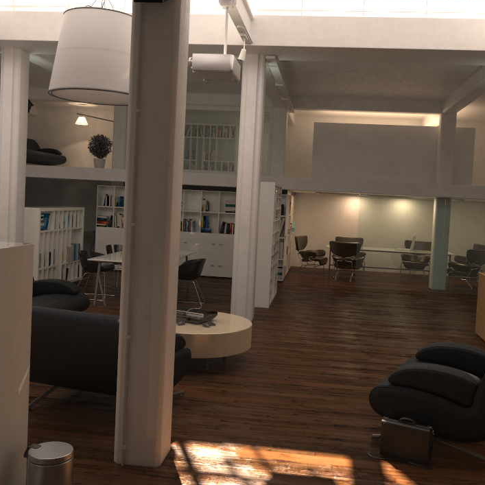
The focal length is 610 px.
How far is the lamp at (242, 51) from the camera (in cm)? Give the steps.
Endpoints: (245, 40), (238, 60)
Real span ≈ 34.8 cm
Span in pixels = √((245 - 238)² + (60 - 40)²) = 21 px
Distance = focal length × real span / span in pixels = 610 × 34.8 / 21 = 1010.9 cm
